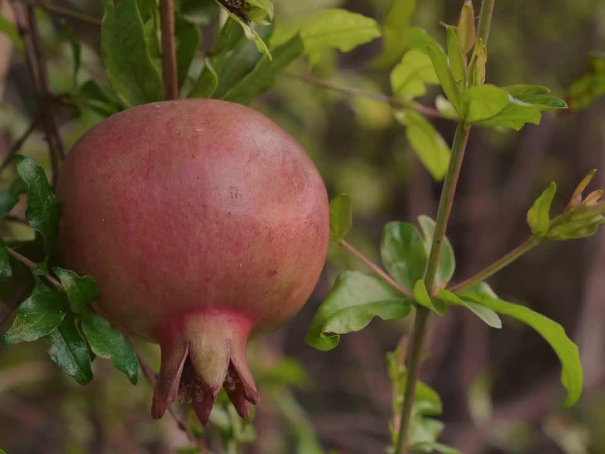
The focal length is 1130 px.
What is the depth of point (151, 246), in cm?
35.4
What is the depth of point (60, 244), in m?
0.387
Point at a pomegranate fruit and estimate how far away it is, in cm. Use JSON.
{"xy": [193, 238], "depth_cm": 35.4}
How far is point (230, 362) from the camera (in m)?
0.374
